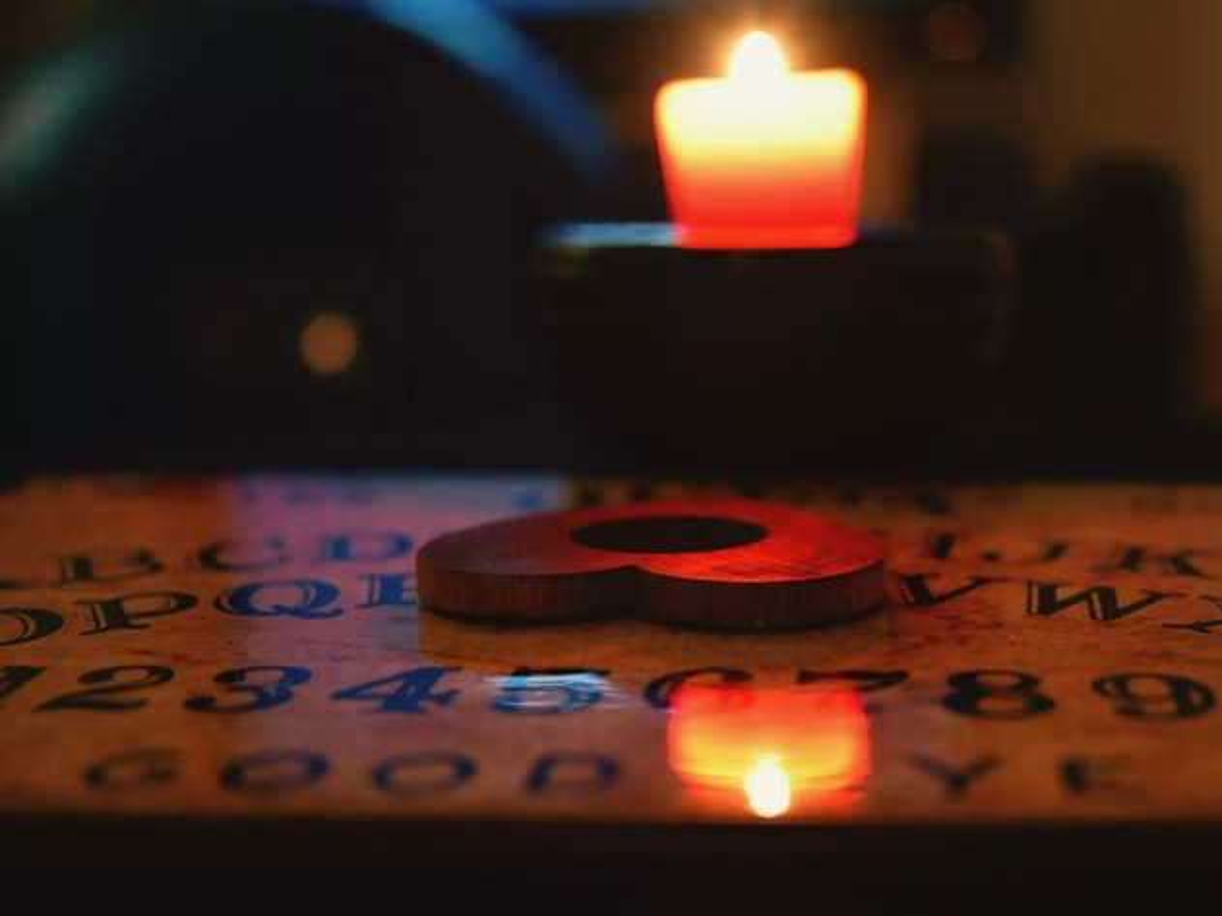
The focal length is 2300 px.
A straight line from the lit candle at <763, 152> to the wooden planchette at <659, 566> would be 13.2cm long.
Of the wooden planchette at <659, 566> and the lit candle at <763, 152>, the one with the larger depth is the lit candle.
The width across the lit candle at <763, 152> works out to 4.6cm.
